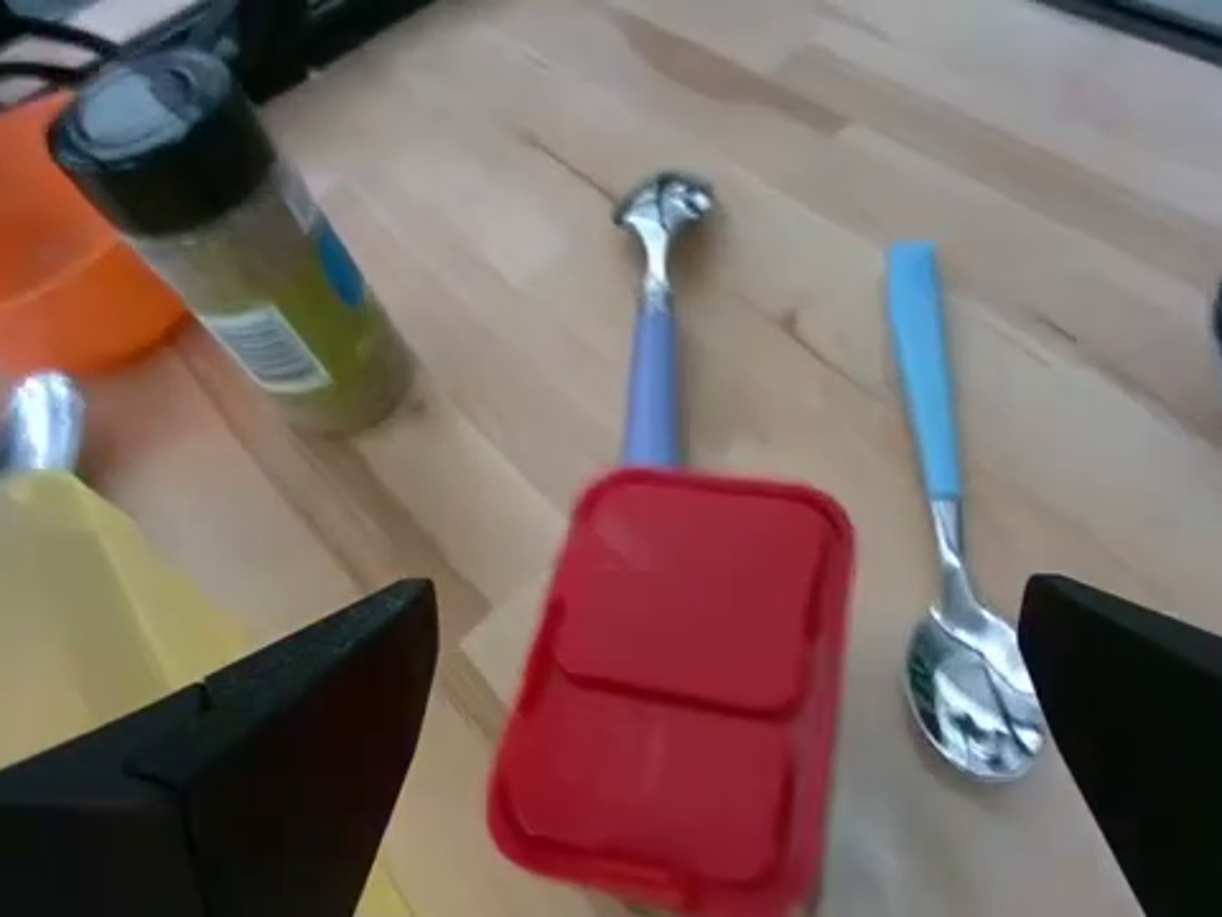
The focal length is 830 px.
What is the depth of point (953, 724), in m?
0.177
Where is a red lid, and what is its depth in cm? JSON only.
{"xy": [663, 760], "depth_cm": 11.4}
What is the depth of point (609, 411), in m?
0.251
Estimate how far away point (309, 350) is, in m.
0.232
